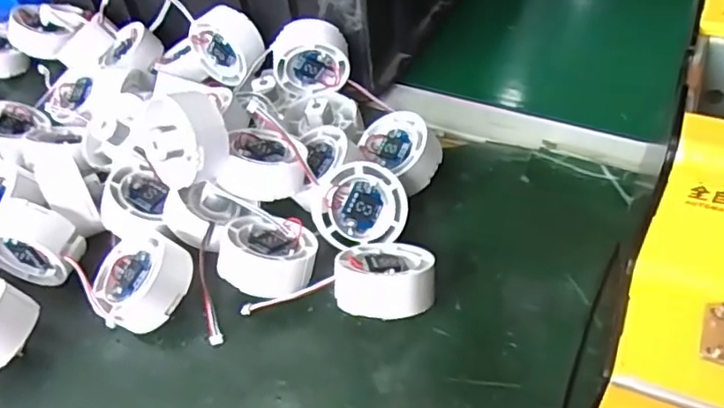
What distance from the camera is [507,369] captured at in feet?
1.050

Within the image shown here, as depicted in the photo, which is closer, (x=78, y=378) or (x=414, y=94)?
(x=78, y=378)

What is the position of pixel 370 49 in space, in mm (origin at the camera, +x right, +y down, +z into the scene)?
(6, -113, 454)

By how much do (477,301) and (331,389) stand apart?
0.307 ft

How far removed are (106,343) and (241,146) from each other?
0.452 ft

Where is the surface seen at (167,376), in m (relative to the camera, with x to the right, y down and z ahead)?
(-0.105, 0.094, 0.337)

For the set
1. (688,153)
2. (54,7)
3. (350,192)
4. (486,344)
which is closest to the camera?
(688,153)

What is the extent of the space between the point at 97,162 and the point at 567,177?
31.5 cm

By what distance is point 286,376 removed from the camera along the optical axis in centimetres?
33.3

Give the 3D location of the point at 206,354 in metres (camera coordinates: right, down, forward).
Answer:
(-0.087, 0.084, 0.346)

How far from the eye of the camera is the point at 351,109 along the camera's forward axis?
0.460m

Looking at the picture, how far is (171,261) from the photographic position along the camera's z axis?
0.343 m

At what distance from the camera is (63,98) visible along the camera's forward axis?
48.9cm

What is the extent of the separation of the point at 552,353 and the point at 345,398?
0.366ft

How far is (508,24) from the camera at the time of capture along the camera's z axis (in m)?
0.825

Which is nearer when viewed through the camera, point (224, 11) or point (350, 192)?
point (350, 192)

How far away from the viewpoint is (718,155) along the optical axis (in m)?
0.214

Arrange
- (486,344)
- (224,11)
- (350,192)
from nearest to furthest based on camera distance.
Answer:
1. (486,344)
2. (350,192)
3. (224,11)

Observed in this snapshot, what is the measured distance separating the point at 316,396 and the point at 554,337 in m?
0.131

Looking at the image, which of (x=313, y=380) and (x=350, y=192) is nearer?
(x=313, y=380)

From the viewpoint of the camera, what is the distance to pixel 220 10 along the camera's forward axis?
461 millimetres

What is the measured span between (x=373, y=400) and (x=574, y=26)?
0.681 m

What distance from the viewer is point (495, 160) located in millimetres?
426
